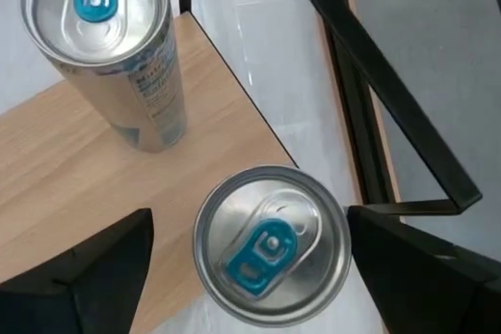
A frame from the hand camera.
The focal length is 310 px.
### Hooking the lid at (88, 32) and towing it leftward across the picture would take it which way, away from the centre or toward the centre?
away from the centre

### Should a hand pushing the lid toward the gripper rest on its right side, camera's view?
no

